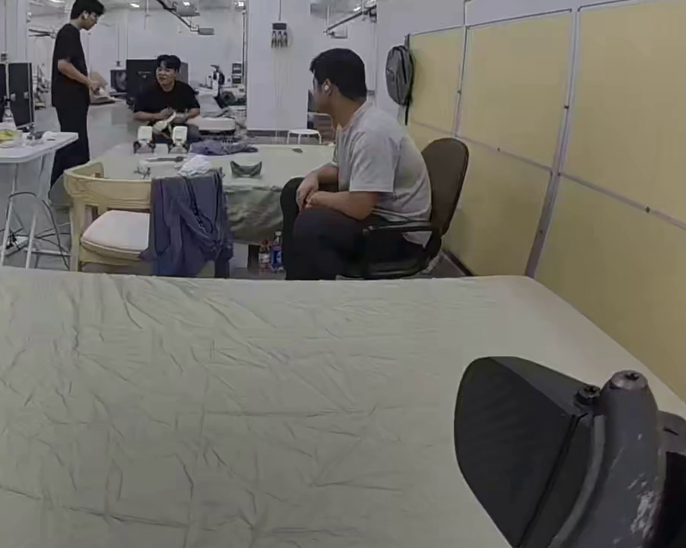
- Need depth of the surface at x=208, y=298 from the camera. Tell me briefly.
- Roughly 104.7 centimeters from the viewpoint.
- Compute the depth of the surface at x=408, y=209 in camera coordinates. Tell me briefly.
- Looks like 153.2 centimeters.
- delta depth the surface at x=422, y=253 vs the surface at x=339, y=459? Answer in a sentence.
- The surface at x=422, y=253 sits 97.3 centimeters further back.
